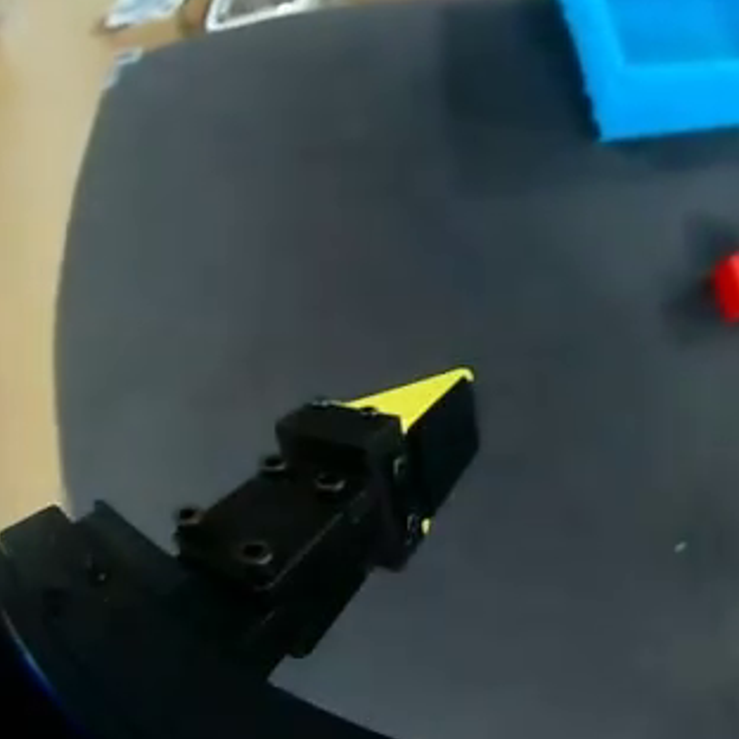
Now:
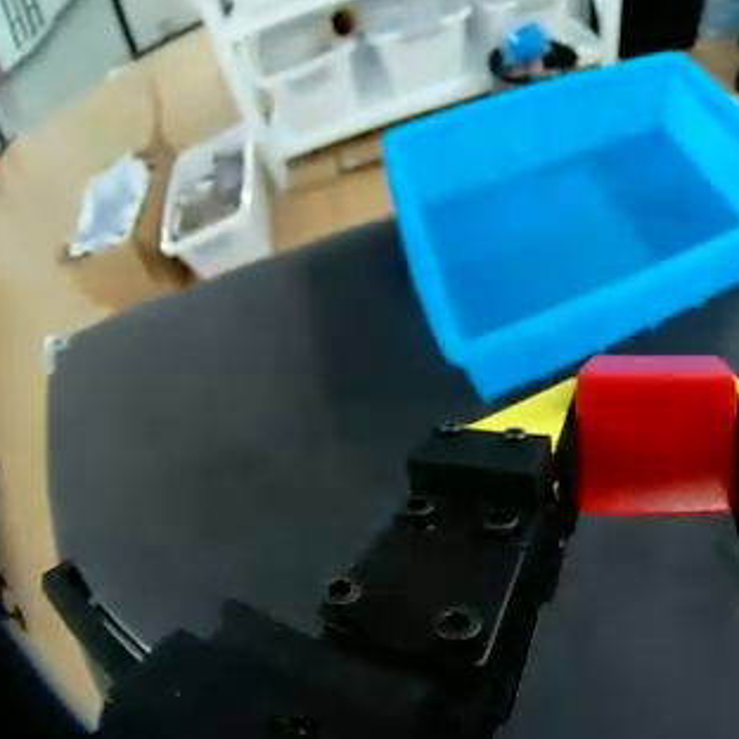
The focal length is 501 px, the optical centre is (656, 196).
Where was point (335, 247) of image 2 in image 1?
[472, 0]
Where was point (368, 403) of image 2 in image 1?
[487, 124]
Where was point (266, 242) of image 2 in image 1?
hidden
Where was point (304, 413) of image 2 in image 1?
[418, 123]
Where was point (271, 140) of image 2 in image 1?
out of view
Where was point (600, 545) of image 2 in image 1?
[673, 281]
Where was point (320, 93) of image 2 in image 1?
out of view
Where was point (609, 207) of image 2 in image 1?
[720, 32]
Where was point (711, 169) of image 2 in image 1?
out of view
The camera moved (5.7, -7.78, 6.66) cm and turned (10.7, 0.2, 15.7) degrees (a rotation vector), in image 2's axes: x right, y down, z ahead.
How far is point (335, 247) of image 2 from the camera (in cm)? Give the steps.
Match in image 1: (472, 0)
Lens distortion: too large to triangulate
Depth by eye ≈ 30.2 cm
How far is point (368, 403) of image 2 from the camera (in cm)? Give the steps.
Match in image 1: (487, 124)
Lens distortion: too large to triangulate
Depth by eye ≈ 23.4 cm
